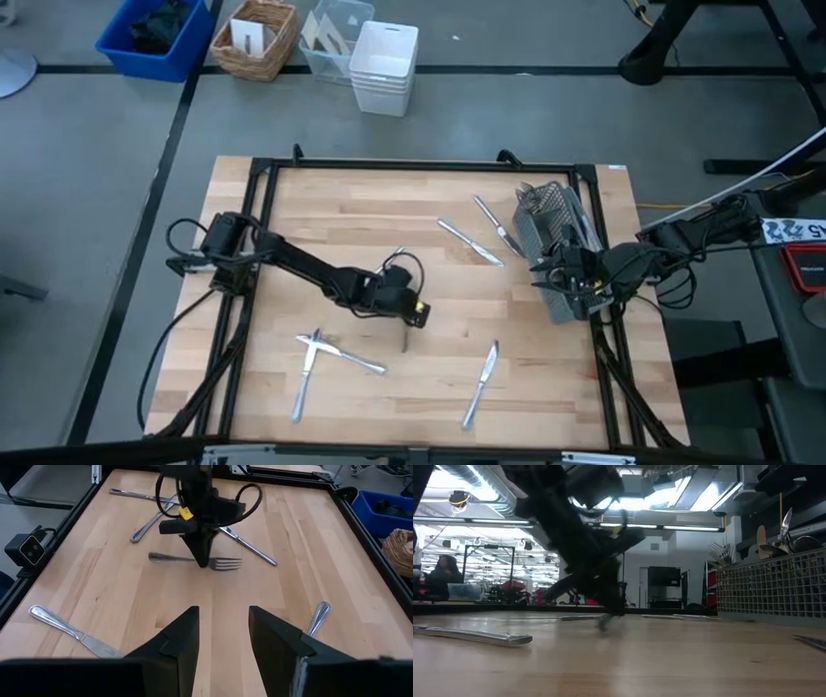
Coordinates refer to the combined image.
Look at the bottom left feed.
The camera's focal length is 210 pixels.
How far should I advance the hand so its fingertips are level with the fork at [215, 564], in centimetres? 33.4
